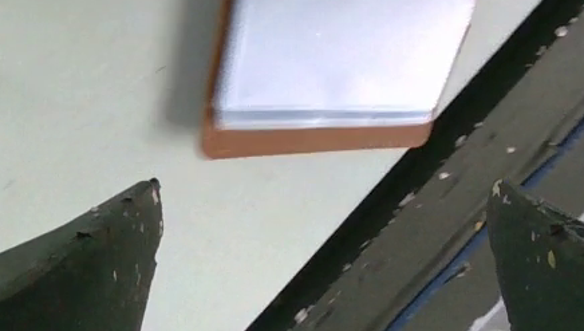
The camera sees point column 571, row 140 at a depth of 28.6 centimetres.
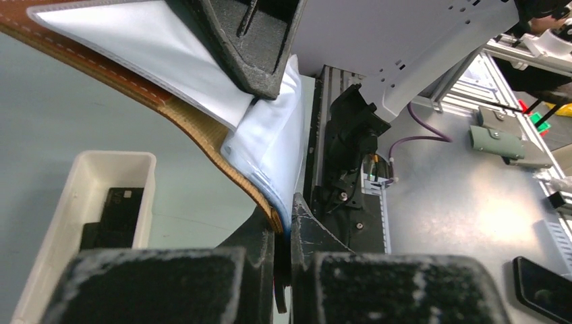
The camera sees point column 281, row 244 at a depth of 9.1 centimetres.
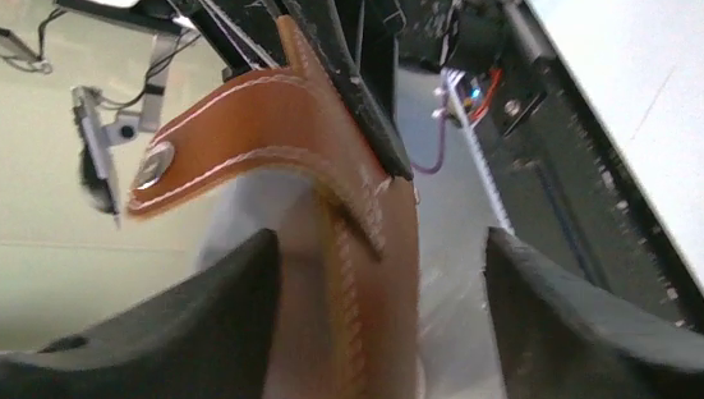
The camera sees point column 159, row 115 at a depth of 92.9 centimetres.
